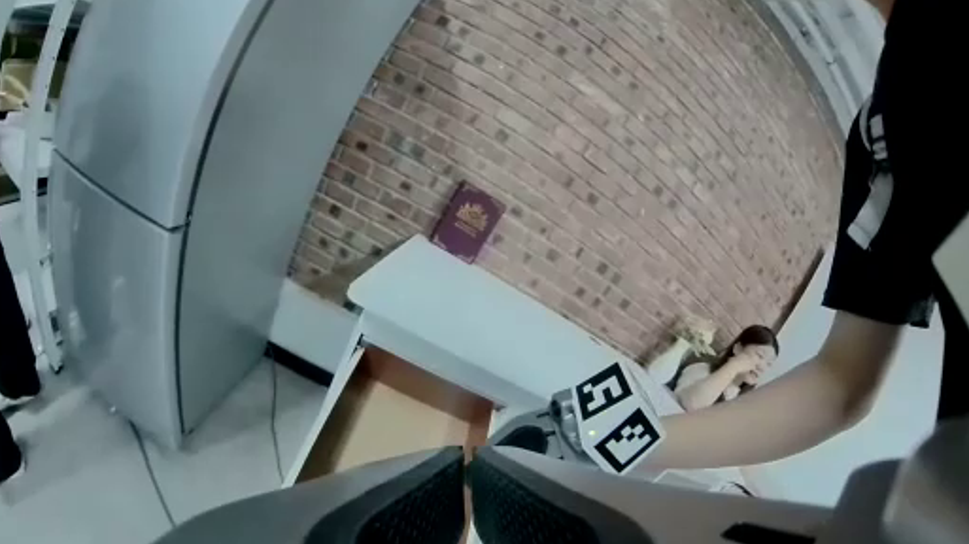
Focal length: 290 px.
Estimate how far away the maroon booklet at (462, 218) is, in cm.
87.5
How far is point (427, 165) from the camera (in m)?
0.81
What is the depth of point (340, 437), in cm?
47.1
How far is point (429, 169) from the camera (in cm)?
81.9
